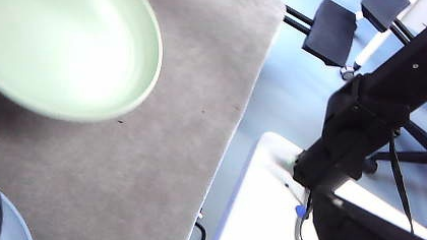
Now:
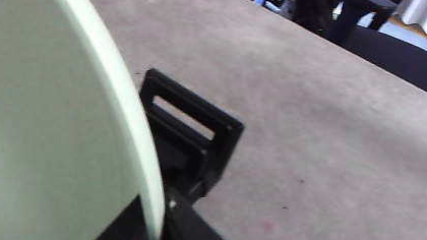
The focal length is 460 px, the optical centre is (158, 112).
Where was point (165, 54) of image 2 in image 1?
out of view
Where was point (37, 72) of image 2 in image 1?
out of view
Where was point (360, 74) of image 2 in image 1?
out of view
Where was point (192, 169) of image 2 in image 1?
out of view
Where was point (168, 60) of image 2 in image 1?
out of view
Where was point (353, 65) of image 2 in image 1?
out of view
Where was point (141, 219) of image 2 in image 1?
on the gripper
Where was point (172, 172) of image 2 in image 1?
out of view
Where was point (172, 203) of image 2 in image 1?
on the gripper
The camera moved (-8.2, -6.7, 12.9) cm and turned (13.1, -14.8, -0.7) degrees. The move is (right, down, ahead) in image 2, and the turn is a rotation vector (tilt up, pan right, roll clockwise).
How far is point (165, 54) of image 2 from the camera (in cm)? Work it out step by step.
In image 1: out of view, so can't triangulate
Estimated depth: about 66.6 cm
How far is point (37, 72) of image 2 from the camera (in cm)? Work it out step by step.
In image 1: out of view, so can't triangulate
Estimated depth: about 14.3 cm
